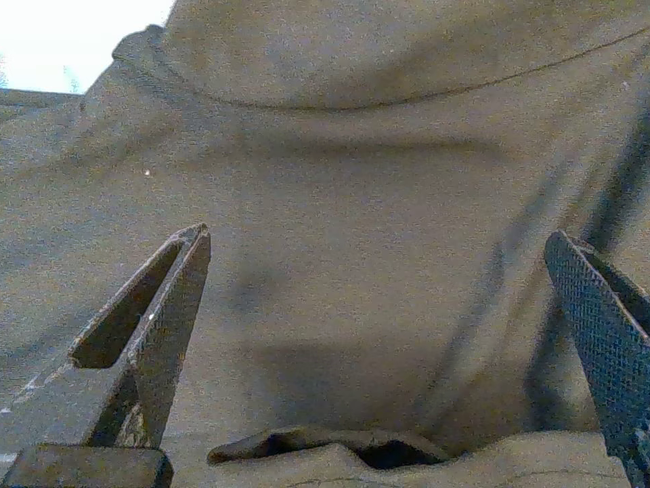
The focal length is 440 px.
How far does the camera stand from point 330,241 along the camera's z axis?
0.19 metres

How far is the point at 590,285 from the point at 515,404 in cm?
11.8

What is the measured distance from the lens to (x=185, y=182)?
19.1 cm

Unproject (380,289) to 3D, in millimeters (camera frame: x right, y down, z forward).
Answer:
(23, 19, 184)

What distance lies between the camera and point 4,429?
2.37 inches

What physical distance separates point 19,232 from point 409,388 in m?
0.18

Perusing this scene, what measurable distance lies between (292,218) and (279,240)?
1.1 cm

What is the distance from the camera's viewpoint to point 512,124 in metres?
0.18

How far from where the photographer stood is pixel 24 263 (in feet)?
0.63

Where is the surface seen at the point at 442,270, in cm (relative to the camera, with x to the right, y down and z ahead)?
(5.0, 1.1, 18.4)

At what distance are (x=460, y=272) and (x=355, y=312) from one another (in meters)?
0.05

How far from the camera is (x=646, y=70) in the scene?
183mm

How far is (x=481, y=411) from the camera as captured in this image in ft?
0.60

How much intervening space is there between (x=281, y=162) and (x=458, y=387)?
12.2cm

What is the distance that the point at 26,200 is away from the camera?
19.1 centimetres

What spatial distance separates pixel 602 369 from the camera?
3.27 inches

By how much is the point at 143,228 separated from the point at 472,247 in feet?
0.47

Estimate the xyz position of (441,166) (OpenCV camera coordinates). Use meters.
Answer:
(0.051, -0.034, 0.190)
